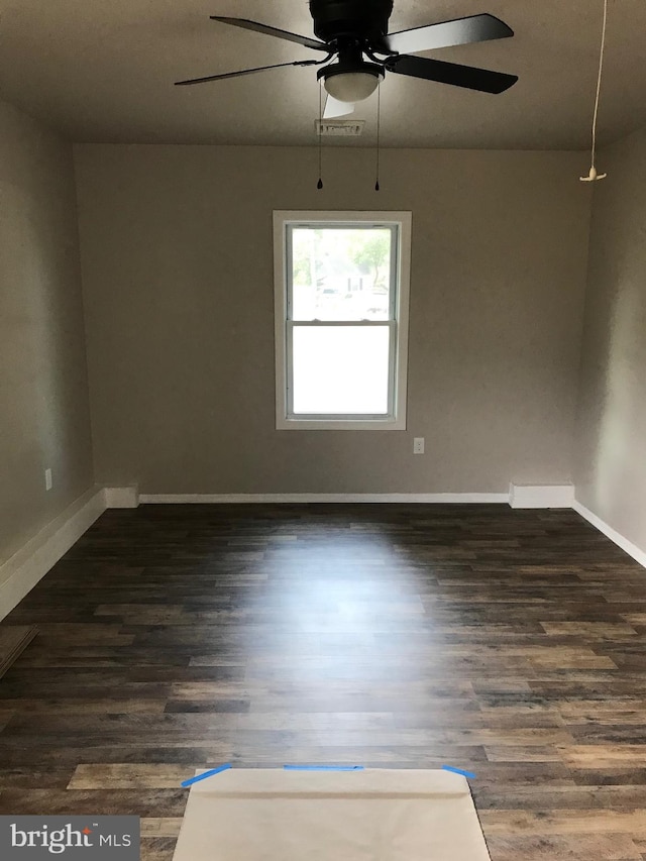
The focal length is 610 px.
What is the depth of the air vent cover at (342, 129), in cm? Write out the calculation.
Endpoints: (315, 127), (364, 127)
Real span ≈ 28.1 cm
Span in pixels = 364 - 315 = 49 px
Distance = focal length * real span / span in pixels = 610 * 28.1 / 49 = 349.8 cm
